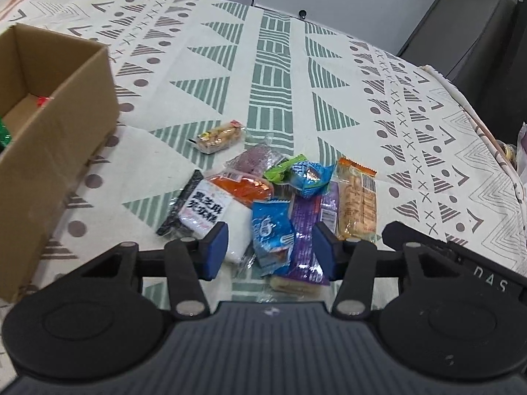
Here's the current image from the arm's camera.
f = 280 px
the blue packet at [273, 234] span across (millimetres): 31
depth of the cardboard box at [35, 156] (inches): 4.9
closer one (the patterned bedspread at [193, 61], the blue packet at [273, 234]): blue packet
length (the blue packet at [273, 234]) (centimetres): 5.3
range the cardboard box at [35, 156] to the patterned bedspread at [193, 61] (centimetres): 25.7
